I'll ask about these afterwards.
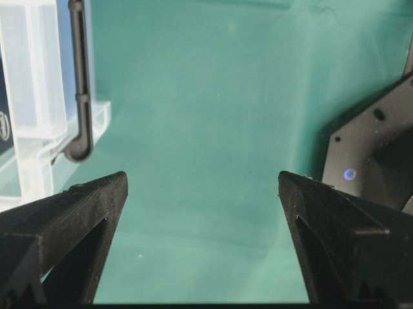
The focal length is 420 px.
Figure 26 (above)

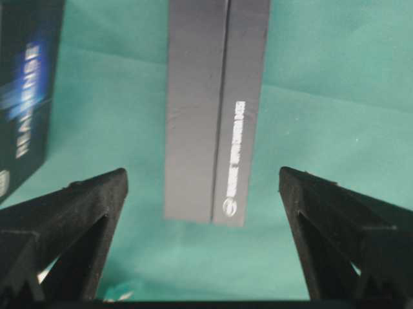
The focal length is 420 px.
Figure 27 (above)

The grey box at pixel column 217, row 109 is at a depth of 0.233 metres.
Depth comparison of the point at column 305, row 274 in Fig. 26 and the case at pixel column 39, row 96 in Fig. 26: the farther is the case at pixel column 39, row 96 in Fig. 26.
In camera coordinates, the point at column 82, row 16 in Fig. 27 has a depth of 0.306 metres.
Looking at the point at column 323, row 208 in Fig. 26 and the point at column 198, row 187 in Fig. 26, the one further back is the point at column 198, row 187 in Fig. 26.
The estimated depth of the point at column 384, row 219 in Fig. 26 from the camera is 0.099 metres.
